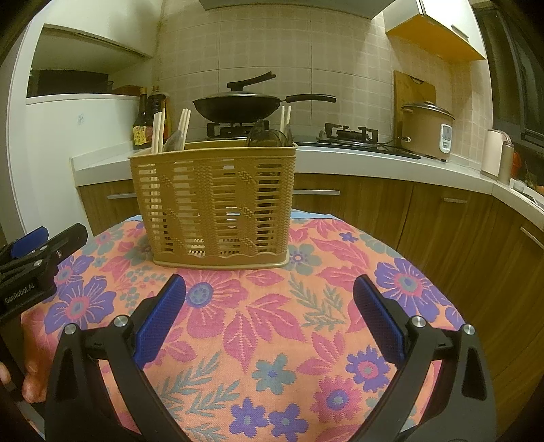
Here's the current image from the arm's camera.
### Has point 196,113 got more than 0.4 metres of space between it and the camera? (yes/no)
Yes.

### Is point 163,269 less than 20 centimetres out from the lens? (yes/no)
No.

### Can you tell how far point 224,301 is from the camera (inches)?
I'd say 8.1 inches.

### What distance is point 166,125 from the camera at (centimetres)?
Estimated at 83.0 centimetres.

